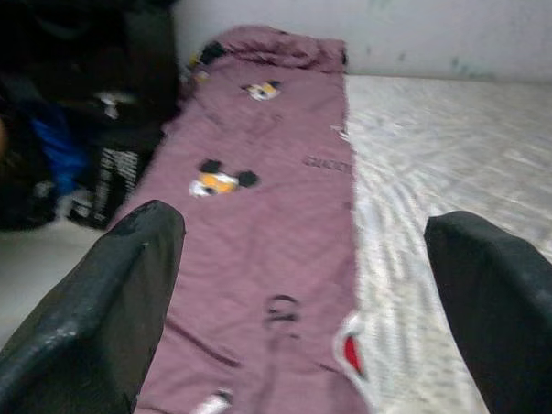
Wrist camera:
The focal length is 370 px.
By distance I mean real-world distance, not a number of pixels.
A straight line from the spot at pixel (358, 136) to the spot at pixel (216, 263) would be 0.558 meters long.
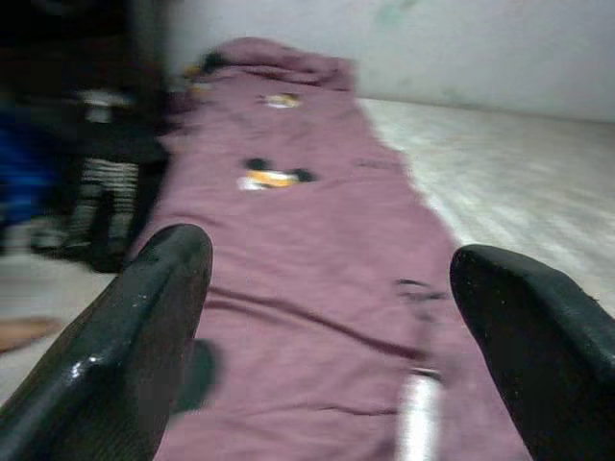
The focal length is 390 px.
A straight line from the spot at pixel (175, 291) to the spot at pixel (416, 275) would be 0.443 meters long.
